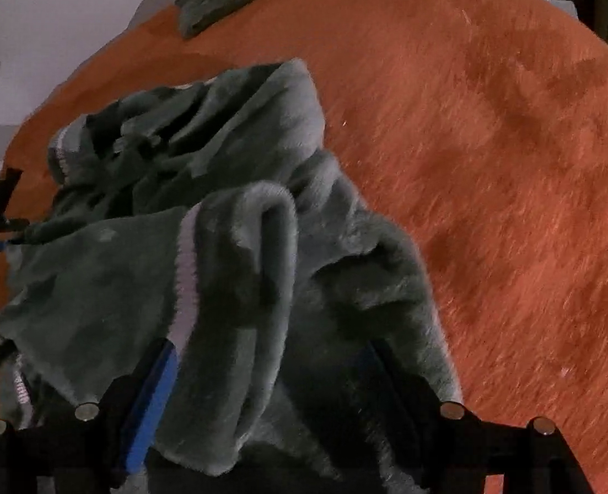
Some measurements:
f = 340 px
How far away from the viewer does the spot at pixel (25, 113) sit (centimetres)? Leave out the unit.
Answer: 94.2
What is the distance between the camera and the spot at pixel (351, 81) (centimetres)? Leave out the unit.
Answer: 26.7
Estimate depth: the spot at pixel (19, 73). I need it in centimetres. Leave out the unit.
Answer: 81.0
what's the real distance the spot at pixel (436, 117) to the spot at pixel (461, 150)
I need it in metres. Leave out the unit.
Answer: 0.035
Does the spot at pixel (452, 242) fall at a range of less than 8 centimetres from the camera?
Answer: nope
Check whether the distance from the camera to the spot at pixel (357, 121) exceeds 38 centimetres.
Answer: nope
